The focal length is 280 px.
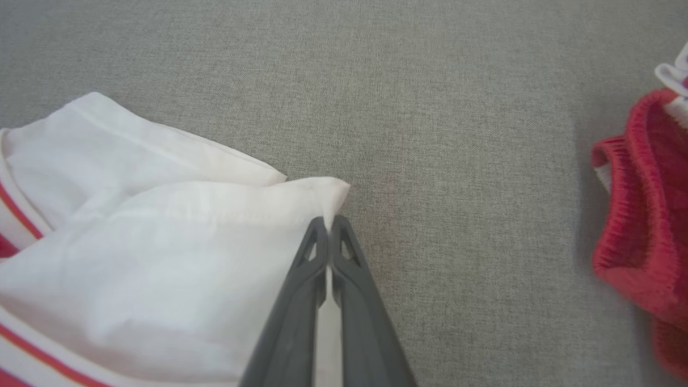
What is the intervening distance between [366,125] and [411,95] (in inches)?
1.32

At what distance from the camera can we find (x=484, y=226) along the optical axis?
0.134 metres

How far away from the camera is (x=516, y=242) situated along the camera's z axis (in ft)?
0.432

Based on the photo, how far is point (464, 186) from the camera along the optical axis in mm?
142

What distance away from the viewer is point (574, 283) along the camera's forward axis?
0.408 feet

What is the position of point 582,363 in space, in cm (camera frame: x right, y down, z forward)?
(10.6, 7.5, 11.3)

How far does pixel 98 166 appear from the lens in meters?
0.133

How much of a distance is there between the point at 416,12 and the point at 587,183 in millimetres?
149

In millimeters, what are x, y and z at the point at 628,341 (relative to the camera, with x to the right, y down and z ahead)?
(130, 67, 115)

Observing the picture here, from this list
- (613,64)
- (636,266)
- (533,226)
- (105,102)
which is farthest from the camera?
(613,64)

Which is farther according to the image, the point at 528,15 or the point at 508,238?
the point at 528,15

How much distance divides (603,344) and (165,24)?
0.315 m

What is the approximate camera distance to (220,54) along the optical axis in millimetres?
180

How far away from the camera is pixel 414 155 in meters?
0.149

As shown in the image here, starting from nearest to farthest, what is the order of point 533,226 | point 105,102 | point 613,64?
point 533,226
point 105,102
point 613,64

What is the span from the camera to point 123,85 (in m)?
0.172

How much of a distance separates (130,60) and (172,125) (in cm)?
6.7

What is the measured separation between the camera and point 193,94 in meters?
0.167

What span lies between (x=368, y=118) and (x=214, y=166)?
86 millimetres

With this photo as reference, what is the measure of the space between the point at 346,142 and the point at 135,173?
10.7 cm

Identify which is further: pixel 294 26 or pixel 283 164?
pixel 294 26

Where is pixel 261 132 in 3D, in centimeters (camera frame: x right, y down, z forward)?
(-4.5, -3.4, 15.6)

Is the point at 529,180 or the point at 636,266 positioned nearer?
the point at 636,266
